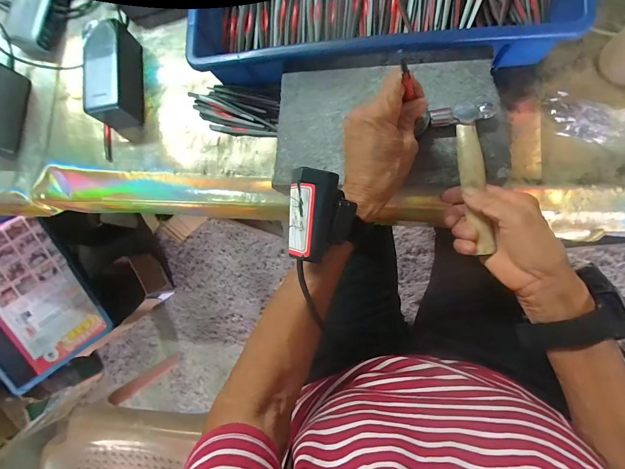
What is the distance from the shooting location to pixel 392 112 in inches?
9.26

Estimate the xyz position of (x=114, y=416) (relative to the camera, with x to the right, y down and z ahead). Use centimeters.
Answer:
(-35.9, 33.0, 55.8)

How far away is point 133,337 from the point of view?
999 mm

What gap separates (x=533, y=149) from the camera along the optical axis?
360 millimetres

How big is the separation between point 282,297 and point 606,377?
0.263 meters

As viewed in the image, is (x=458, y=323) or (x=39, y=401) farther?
(x=39, y=401)

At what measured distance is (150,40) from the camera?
45.1 centimetres

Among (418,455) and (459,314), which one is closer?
(418,455)

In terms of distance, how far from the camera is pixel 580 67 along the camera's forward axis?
1.166 feet

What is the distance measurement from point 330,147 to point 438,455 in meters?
0.286

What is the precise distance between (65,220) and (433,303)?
943 mm

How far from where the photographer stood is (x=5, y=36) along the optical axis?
46.2 centimetres

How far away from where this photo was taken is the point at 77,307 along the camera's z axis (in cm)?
84.9

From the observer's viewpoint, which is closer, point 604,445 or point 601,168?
point 604,445

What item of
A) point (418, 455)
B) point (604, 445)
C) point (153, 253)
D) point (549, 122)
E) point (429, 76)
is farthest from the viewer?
point (153, 253)

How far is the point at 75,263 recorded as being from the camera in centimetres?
83.9

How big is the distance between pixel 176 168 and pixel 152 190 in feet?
0.165

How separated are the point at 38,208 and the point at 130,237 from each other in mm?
524

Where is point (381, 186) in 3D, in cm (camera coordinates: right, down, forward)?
(5.6, -3.9, 25.1)

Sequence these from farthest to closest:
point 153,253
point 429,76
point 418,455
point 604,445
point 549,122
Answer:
point 153,253 > point 549,122 > point 429,76 > point 604,445 > point 418,455

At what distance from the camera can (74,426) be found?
0.538 meters

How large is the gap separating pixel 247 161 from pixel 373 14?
0.765ft

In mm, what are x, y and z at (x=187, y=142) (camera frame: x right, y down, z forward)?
(-173, -128, 427)
